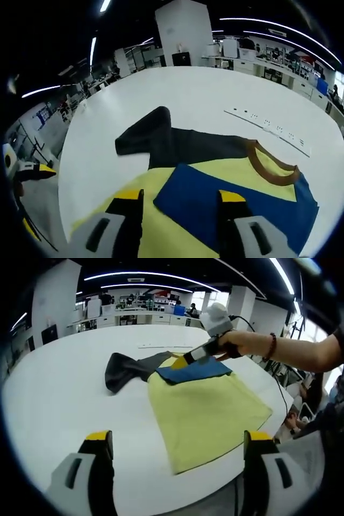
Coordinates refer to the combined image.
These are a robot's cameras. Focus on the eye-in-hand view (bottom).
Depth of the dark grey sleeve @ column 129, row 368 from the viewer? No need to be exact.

33 cm

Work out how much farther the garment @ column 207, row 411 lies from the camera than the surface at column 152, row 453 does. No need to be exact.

9 cm

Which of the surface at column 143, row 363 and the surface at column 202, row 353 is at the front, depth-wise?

The surface at column 202, row 353

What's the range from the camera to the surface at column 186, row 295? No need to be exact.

499 cm

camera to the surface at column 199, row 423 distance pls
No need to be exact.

24 cm

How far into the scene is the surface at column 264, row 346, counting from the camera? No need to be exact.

19 cm

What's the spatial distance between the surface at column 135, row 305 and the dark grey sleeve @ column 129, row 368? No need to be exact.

565 cm

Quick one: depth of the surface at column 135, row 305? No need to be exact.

416 cm

